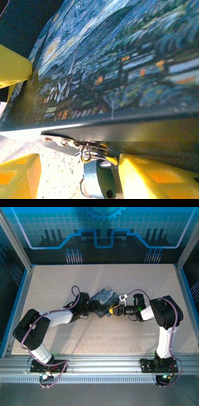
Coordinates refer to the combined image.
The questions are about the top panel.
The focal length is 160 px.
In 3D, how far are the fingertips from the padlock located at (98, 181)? About 2.4 cm.
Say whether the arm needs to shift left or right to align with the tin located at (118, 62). Right, as far as I can tell.
